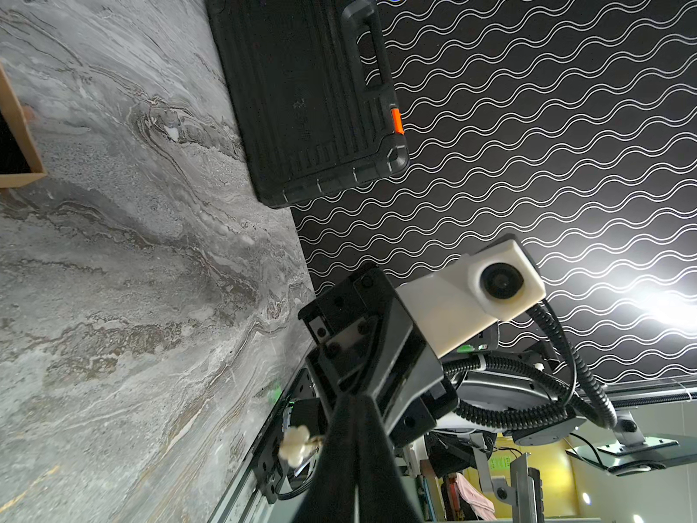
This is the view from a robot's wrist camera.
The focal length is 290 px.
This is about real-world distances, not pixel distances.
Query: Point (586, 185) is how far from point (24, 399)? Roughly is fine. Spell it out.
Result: thirty-two inches
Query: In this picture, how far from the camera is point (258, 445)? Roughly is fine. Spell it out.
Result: seventeen inches
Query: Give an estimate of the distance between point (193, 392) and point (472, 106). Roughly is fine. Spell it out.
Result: twenty-six inches
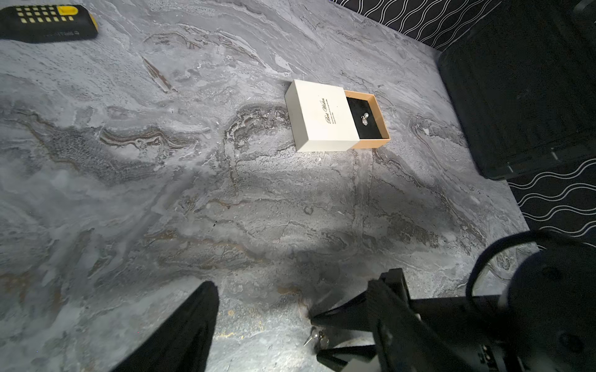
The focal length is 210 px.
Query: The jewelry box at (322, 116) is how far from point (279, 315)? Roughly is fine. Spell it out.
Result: nine inches
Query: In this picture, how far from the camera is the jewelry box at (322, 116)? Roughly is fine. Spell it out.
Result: twelve inches
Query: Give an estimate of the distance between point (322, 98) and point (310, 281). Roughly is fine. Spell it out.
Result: nine inches
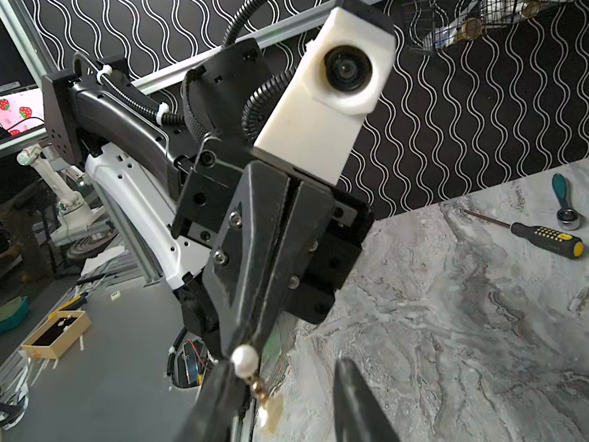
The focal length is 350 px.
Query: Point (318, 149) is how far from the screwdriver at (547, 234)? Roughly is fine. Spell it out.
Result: nineteen inches
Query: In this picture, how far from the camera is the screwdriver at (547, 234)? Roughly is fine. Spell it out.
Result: twenty inches
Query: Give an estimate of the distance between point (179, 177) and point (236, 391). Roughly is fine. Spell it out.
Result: eleven inches
